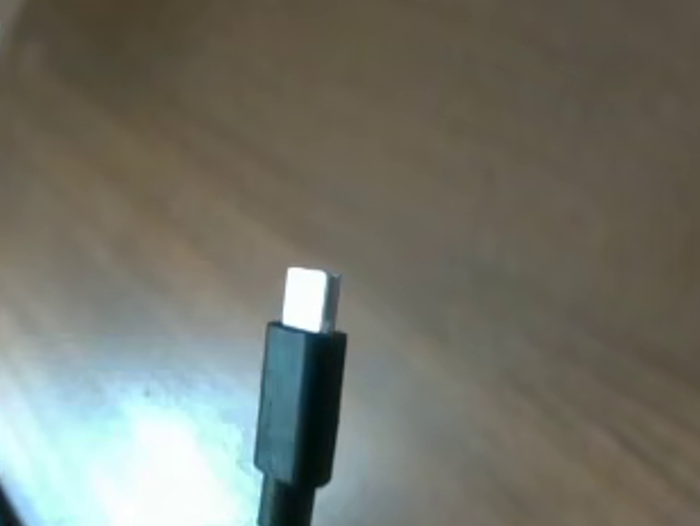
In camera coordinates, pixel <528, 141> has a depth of 395 mm.
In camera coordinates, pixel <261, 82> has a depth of 528 mm.
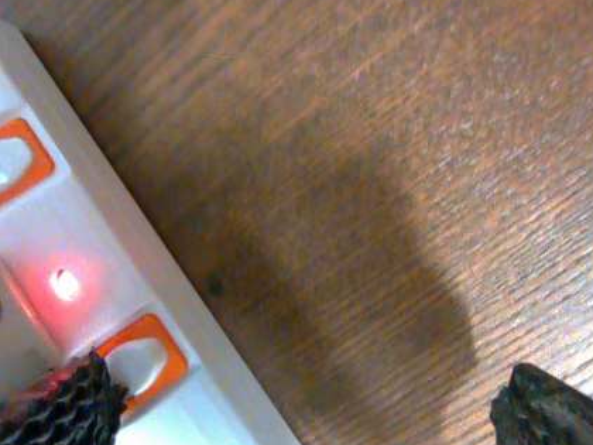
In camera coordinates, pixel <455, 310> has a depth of 110 mm.
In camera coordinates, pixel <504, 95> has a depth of 104 mm.
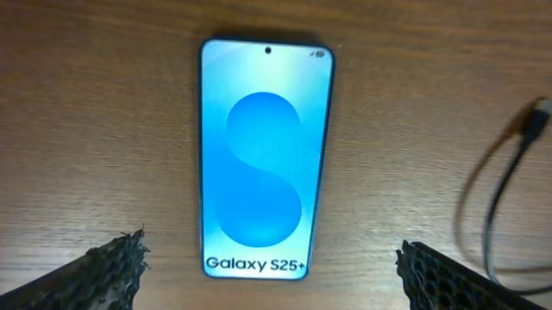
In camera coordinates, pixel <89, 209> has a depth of 186 mm.
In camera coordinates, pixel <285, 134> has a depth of 168 mm.
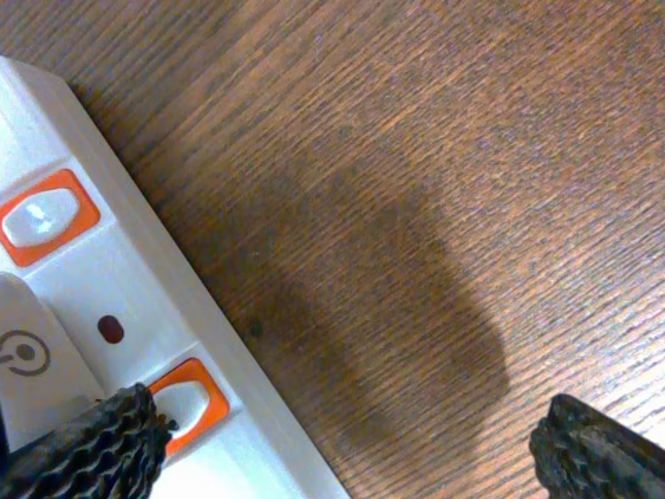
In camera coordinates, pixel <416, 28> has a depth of 110 mm.
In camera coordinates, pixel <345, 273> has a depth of 118 mm.
